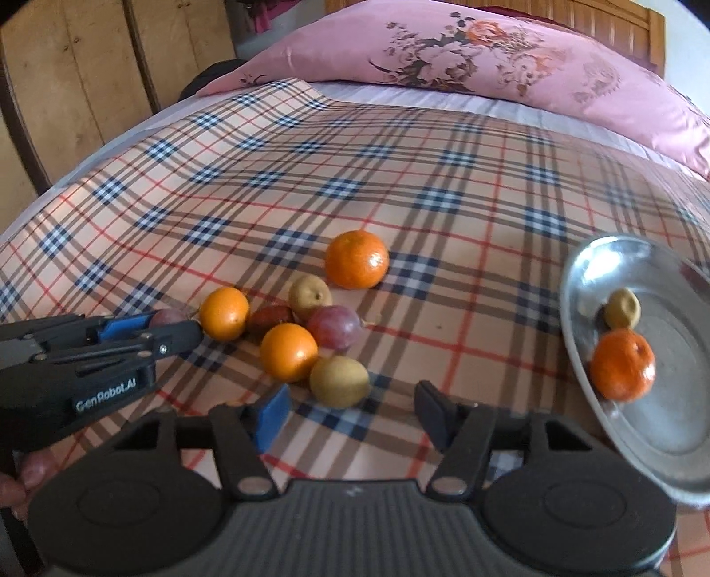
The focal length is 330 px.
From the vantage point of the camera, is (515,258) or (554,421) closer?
(554,421)

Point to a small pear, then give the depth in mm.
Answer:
[622,308], 162 mm

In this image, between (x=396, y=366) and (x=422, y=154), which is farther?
(x=422, y=154)

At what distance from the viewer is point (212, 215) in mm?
310

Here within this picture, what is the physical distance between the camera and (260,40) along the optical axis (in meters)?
1.666

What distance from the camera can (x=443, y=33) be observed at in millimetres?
523

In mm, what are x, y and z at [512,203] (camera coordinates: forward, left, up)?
(269, -145, 100)

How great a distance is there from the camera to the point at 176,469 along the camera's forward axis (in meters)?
0.055

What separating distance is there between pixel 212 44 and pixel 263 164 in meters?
2.090

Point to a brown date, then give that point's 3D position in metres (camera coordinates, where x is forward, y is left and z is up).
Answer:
(270, 316), at (0.197, 0.051, -0.003)

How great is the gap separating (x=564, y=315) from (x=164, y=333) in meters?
0.221

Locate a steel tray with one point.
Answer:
[679,426]

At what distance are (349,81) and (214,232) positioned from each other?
0.643m

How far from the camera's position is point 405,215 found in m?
0.273

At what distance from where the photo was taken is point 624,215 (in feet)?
0.813

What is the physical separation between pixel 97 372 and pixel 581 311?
260mm

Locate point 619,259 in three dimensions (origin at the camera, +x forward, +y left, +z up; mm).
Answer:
(191, -202, 40)

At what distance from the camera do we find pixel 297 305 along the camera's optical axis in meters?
0.198

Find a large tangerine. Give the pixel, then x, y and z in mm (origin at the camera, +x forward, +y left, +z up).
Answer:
(356,260), at (206, -1, 32)

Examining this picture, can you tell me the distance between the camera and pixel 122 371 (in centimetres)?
11.0

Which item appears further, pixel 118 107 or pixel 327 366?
pixel 118 107

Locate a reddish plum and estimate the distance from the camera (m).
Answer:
(333, 326), 0.181 m
